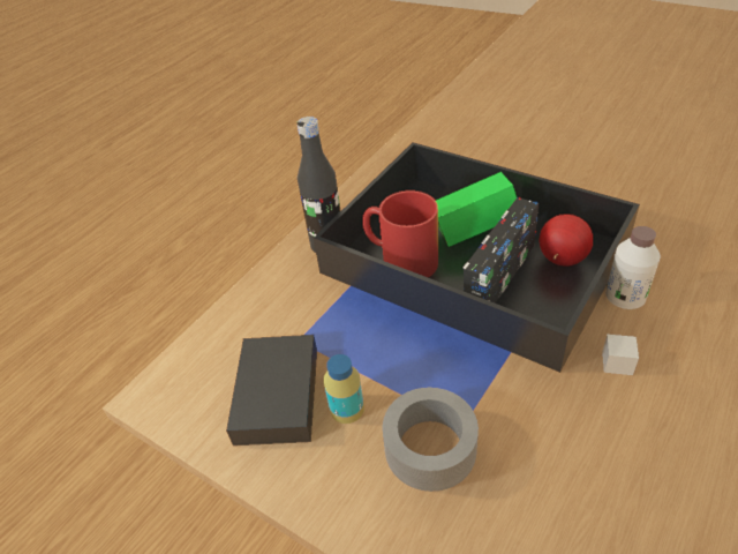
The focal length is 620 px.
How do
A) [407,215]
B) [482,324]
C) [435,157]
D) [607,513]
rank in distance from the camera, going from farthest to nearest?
[435,157], [407,215], [482,324], [607,513]

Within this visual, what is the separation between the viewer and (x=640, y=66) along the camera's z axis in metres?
1.404

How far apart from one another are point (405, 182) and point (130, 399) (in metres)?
0.592

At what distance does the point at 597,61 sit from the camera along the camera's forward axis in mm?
1436

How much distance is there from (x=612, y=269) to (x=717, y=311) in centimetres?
15.9

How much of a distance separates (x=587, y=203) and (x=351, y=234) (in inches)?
15.05

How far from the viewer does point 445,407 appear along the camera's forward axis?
750 millimetres

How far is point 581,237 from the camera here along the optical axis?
90.5cm

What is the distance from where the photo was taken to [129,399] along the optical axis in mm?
845

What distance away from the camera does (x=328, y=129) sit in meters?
2.546

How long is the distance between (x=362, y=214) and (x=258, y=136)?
1.649m

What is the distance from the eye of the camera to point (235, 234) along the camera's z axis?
209.9cm

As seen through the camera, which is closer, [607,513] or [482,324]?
[607,513]

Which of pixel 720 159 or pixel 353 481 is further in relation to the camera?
pixel 720 159

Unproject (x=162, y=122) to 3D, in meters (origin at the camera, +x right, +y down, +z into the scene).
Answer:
(-0.905, -0.673, 2.701)

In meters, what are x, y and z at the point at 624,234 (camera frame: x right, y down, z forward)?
(0.373, -0.062, 0.903)

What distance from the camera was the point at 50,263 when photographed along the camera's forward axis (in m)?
2.069

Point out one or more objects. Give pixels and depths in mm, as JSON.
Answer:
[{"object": "bottle", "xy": [344, 389], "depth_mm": 743}, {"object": "cube", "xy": [619, 354], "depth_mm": 789}, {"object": "mug", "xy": [407, 240], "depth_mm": 902}, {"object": "block", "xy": [474, 208], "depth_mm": 965}]
